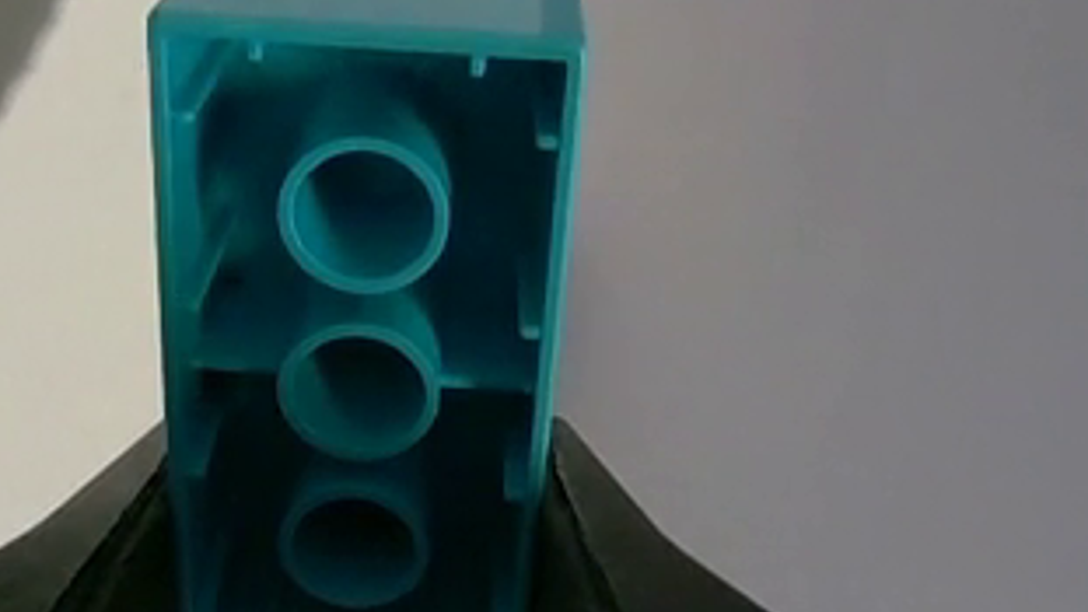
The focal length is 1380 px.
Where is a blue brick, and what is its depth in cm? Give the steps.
Pixel: (362, 113)
Opposite edges: (162, 312), (553, 340)
Size in pixels = sqrt((553 - 162)**2 + (340 - 312)**2) = 392 px
Actual size ~ 3.1 cm
Depth = focal length * actual size / size in pixels = 1380 * 3.1 / 392 = 10.9 cm
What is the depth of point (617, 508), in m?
0.103
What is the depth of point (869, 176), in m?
0.334
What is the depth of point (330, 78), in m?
0.108
